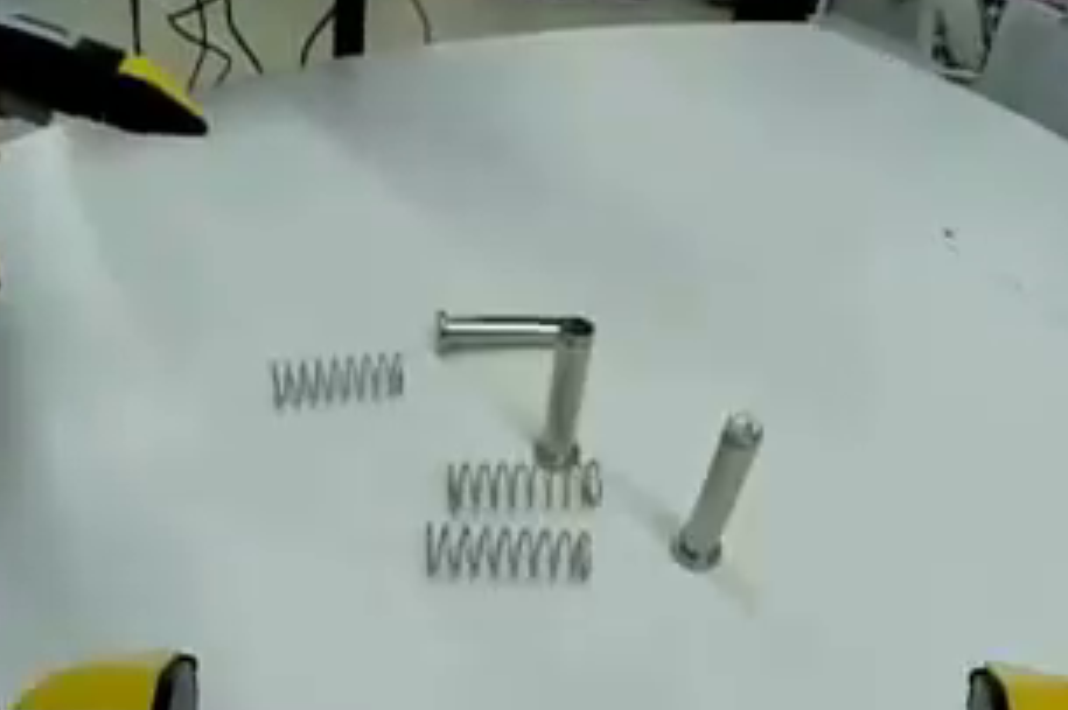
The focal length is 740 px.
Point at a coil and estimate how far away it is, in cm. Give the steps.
Position in the image: (481, 487)
Edge pixels: (446, 487), (600, 487)
Size in the image = 600 − 446 = 154 px
Actual size ≈ 5.5 cm
Distance from the camera = focal length × actual size ÷ size in the image = 740 × 5.5 ÷ 154 = 26.4 cm
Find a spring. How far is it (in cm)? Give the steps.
Position in the image: (456, 550)
Edge pixels: (424, 550), (589, 554)
Size in the image = √((589 − 424)² + (554 − 550)²) = 165 px
Actual size ≈ 5.4 cm
Distance from the camera = focal length × actual size ÷ size in the image = 740 × 5.4 ÷ 165 = 24.2 cm
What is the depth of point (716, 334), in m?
0.348
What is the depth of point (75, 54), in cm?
22.9
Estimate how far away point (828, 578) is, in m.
0.240
